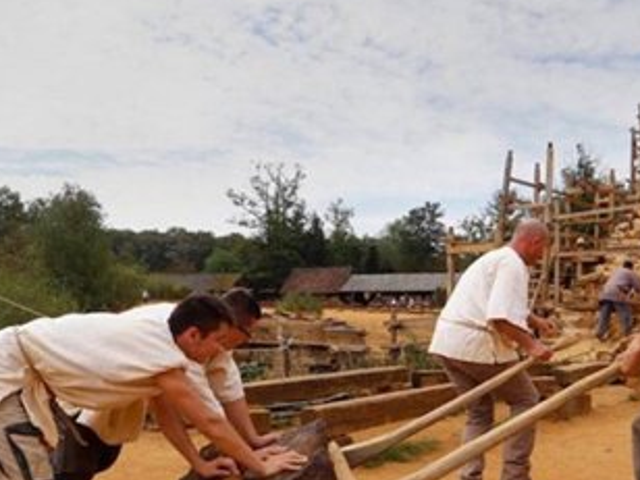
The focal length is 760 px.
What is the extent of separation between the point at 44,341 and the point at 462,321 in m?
2.30

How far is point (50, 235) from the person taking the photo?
25526mm

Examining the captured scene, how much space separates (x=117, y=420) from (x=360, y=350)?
9.61 meters

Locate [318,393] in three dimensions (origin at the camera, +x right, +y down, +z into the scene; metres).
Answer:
(0.01, 1.37, 6.79)

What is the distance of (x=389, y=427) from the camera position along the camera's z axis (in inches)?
288

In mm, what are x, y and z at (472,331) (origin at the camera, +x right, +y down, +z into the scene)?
(909, 543, 4395)

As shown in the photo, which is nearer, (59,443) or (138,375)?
(138,375)

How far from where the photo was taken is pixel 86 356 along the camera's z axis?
3.08 m

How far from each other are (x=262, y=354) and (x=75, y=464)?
10208mm

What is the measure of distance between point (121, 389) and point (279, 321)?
10989 mm

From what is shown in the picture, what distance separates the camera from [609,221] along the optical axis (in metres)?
17.0

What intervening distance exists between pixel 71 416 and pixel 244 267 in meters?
44.3

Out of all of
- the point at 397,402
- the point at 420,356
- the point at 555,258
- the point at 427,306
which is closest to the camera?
the point at 397,402

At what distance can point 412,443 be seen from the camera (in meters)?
6.32

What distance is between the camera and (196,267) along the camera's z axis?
230 ft

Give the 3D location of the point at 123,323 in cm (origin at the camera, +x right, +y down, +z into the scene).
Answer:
(-75, 33, 310)

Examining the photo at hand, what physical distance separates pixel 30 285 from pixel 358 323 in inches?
604

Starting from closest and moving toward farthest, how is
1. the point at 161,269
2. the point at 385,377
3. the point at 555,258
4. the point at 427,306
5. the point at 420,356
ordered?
the point at 385,377, the point at 420,356, the point at 555,258, the point at 427,306, the point at 161,269

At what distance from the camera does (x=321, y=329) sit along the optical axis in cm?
1429

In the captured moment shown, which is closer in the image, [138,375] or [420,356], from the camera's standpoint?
[138,375]

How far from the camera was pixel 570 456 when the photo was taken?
5.84 m

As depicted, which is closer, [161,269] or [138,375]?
[138,375]

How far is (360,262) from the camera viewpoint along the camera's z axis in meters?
51.6
